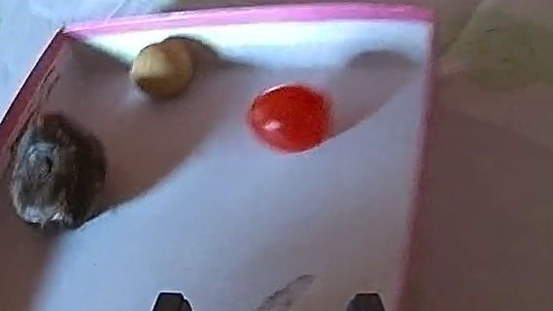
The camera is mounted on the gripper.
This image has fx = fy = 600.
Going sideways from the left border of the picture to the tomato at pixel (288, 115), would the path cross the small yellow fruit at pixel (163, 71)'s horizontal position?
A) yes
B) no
A

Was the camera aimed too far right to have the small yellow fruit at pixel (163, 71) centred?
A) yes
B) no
A

